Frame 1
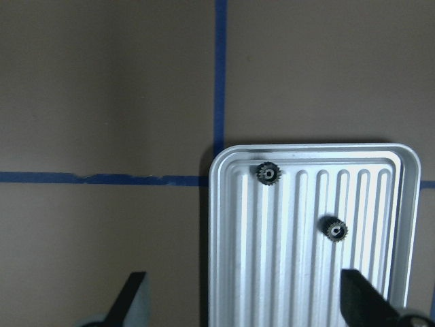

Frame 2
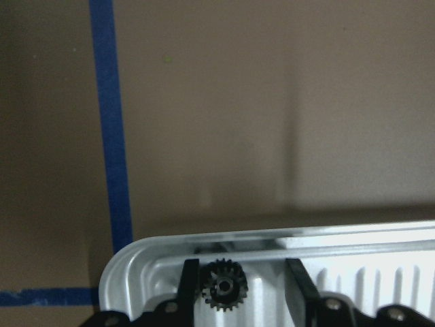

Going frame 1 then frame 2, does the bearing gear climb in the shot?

no

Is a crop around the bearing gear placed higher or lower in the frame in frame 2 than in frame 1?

lower

